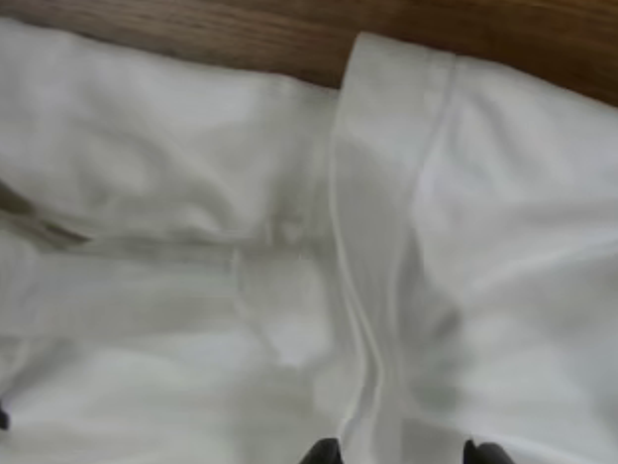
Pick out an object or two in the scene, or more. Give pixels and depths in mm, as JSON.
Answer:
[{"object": "shirt", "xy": [585, 276], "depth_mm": 166}]

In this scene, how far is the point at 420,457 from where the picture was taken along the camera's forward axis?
0.19 metres

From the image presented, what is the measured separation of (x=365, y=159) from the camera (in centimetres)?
16.8

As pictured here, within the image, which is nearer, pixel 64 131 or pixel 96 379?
pixel 64 131

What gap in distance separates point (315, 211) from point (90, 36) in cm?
8.6

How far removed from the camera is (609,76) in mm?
164

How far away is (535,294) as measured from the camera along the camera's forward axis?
0.17m

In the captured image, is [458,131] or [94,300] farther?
[94,300]

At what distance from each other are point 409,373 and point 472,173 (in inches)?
2.40

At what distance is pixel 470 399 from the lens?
0.18 metres

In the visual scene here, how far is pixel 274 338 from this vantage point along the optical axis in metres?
0.19

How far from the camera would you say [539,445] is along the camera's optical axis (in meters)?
0.18

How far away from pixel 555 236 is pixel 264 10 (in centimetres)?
10.3

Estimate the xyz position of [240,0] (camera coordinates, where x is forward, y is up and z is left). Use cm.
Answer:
(18.7, 6.5, 1.8)

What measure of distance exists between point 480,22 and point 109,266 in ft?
0.40

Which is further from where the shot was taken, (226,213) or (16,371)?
(16,371)

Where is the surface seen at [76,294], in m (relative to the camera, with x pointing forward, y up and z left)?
(0.195, -0.018, 0.064)

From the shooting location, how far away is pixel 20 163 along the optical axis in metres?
0.20
